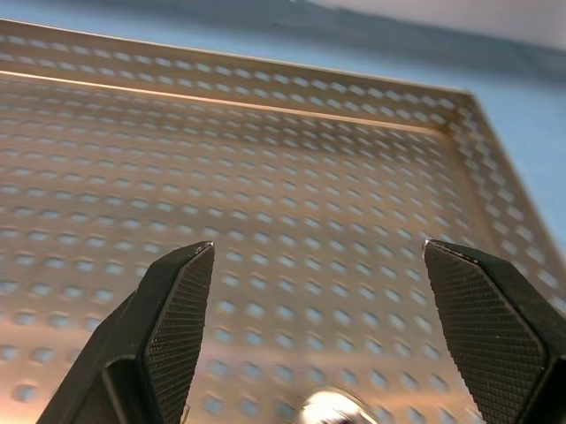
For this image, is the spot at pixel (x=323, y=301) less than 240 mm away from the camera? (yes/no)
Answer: Yes.
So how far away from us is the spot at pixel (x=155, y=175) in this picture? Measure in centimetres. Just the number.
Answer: 22.8
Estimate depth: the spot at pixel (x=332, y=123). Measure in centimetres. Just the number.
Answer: 28.5
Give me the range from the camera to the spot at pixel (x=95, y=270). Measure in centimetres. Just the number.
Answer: 18.4
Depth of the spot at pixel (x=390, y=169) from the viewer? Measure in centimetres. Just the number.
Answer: 26.2
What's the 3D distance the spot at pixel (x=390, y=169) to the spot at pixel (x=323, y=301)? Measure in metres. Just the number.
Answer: 0.123
